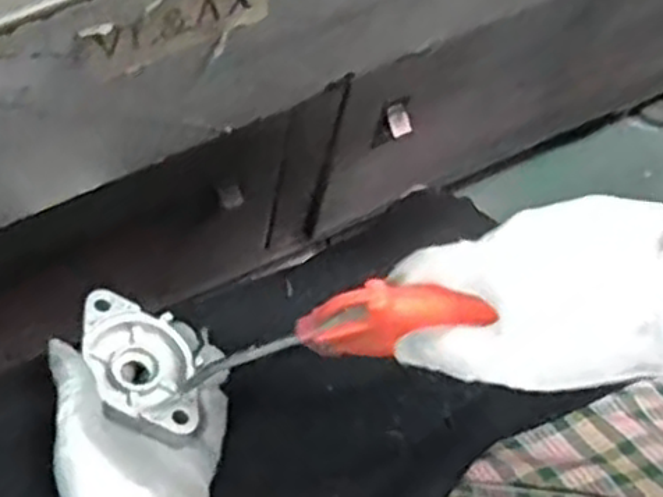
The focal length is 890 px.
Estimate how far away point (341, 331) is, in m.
0.390
